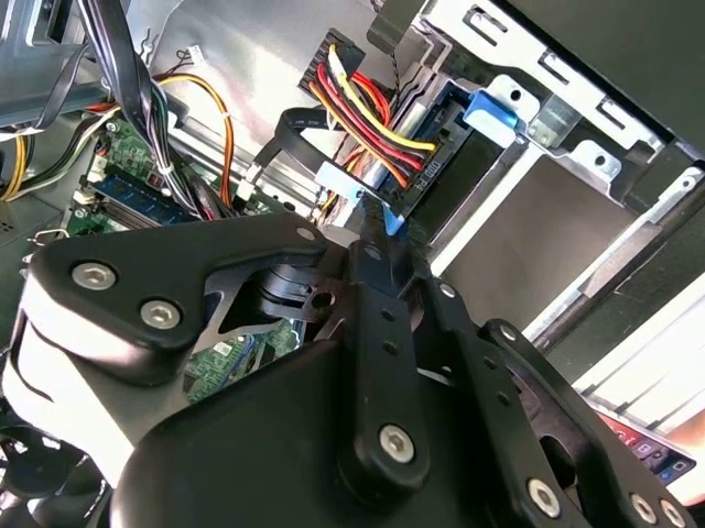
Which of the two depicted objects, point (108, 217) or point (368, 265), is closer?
point (368, 265)

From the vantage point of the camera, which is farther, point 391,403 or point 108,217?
point 108,217

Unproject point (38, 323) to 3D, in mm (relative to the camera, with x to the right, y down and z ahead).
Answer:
(-49, 10, 68)

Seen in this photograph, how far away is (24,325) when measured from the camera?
73 mm

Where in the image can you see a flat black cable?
[289, 125]

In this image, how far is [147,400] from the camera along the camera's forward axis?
0.068 meters

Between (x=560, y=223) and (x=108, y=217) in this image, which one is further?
(x=108, y=217)

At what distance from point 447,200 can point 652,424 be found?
15.14 inches

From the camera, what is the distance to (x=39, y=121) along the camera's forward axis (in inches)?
8.28

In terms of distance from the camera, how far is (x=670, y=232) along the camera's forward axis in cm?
13.5

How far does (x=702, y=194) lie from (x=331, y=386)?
129mm

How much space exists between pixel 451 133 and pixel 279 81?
0.177 metres

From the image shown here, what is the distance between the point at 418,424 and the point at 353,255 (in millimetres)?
59

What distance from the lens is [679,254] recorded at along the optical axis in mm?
136

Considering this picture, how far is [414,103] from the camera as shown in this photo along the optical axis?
0.488 feet

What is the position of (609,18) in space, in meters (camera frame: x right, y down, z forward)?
(0.065, -0.062, 0.109)

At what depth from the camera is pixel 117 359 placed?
6.6cm

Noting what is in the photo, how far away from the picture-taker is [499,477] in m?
0.066
